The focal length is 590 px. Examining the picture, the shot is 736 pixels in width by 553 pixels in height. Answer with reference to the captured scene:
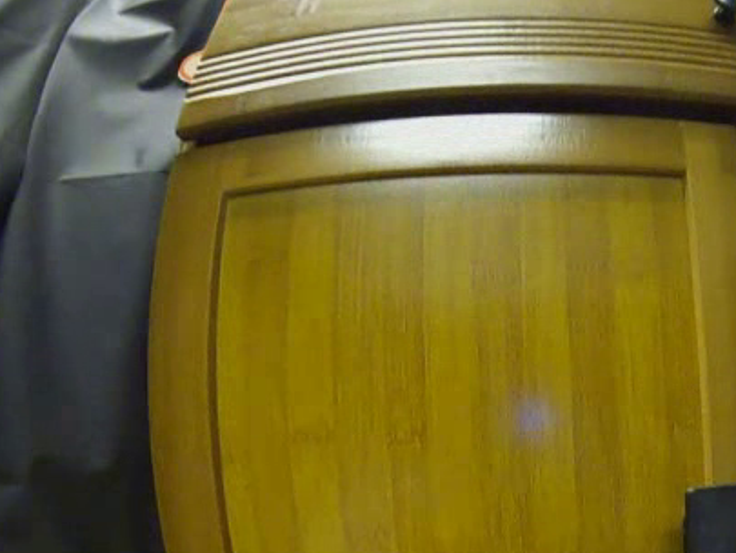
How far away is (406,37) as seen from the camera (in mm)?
270

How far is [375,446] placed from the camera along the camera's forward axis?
8.58 inches

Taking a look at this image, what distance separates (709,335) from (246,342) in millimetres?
190

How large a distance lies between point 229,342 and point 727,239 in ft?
0.706

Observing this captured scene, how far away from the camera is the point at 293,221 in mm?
253

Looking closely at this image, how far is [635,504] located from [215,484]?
17.3 cm

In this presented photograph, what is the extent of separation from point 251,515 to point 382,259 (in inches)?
5.08

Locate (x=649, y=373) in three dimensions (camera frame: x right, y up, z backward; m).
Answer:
(0.109, -0.041, -0.203)

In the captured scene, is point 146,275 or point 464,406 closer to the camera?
point 464,406

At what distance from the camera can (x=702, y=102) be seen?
232 millimetres

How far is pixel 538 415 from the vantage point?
208 mm

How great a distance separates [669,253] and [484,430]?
4.44 inches

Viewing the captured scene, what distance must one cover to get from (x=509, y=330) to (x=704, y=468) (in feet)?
0.332

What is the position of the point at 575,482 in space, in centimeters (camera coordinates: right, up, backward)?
(7.7, -8.9, -19.7)

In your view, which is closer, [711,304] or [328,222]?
[711,304]

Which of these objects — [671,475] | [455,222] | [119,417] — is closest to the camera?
[671,475]

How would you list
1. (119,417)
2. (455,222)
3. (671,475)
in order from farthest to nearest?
(119,417) → (455,222) → (671,475)

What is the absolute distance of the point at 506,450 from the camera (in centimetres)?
20.7

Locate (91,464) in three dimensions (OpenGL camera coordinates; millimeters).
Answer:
(-308, -187, -541)

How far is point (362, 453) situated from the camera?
8.59 inches

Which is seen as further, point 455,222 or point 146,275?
point 146,275

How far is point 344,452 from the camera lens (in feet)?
0.721

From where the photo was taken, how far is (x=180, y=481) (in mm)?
227
